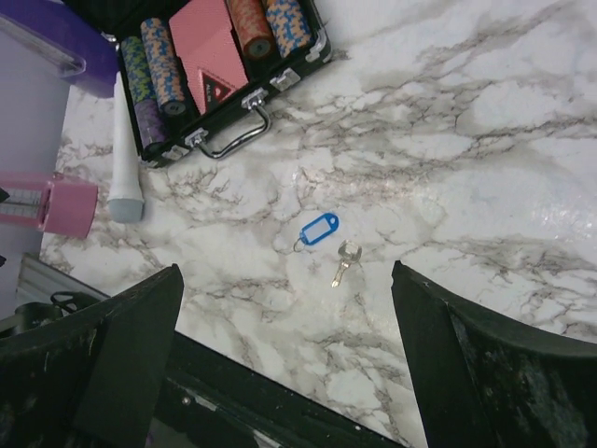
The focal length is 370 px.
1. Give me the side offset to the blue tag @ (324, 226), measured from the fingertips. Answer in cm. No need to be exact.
3 cm to the right.
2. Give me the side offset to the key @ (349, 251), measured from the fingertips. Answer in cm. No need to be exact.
6 cm to the right.
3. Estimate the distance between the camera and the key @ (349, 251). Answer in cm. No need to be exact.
39 cm.
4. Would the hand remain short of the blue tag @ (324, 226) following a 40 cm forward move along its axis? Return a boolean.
False
